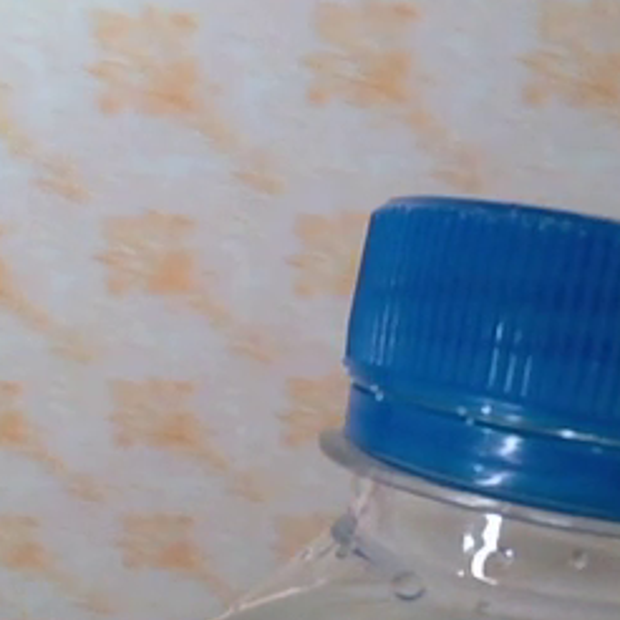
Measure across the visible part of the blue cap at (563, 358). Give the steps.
Actual size ≈ 2.1 cm
Edge pixels: (537, 507), (589, 217)
Apparent size = √((589 - 537)² + (507 - 217)²) = 295 px
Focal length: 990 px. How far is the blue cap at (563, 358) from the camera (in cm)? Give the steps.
Distance from the camera = focal length · actual size / apparent size = 990 · 2.1 / 295 = 7.0 cm
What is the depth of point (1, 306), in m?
0.497
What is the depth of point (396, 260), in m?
0.074
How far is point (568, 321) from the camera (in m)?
0.068
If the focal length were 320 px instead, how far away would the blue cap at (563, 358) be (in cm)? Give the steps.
Distance from the camera = focal length · actual size / apparent size = 320 · 2.1 / 295 = 2.3 cm
